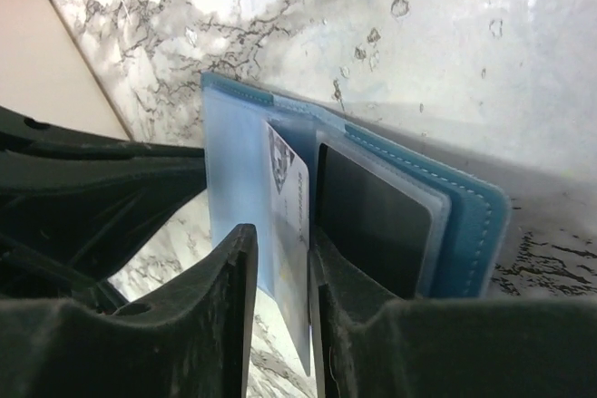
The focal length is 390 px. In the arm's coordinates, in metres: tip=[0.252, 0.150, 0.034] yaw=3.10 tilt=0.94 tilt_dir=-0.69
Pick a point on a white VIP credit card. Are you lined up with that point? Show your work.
White VIP credit card: at (288, 176)
Where the gripper would land, going straight down: (294, 226)
Gap right in the image ≈ -0.005 m
Gap up in the image ≈ 0.019 m
Image right, in the arm's axes = (cos(yaw), sin(yaw)) = (cos(3.10), sin(3.10)) = (-0.999, 0.042)
Image up, in the arm's axes = (-sin(yaw), cos(yaw)) = (-0.042, -0.999)
Move = gap right × image right + gap up × image up = -0.005 × (-0.999, 0.042) + 0.019 × (-0.042, -0.999) = (0.004, -0.019) m
Target = tip + move = (0.252, 0.150) + (0.004, -0.019) = (0.256, 0.131) m
Length of the move = √(0.004² + (-0.019)²) = 0.019 m
Lined up (within 0.02 m)? 0.019 < 0.02, so yes
